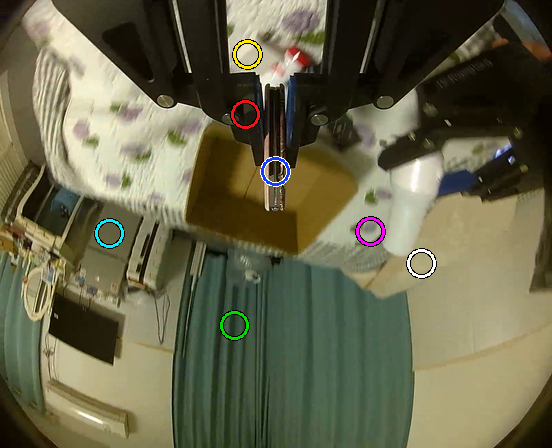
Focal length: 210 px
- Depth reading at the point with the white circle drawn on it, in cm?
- 59.2 centimeters
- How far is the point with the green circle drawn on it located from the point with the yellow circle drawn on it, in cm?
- 223.1 centimeters
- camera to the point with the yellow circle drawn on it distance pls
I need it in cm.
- 21.2 centimeters
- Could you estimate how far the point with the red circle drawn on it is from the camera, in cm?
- 7.9 centimeters
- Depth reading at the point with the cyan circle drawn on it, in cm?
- 135.0 centimeters
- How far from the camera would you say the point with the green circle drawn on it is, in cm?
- 195.9 centimeters
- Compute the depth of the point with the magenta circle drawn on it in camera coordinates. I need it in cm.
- 50.9 centimeters
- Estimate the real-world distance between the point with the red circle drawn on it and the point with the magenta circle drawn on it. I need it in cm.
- 50.5 centimeters
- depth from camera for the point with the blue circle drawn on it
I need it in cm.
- 10.4 centimeters
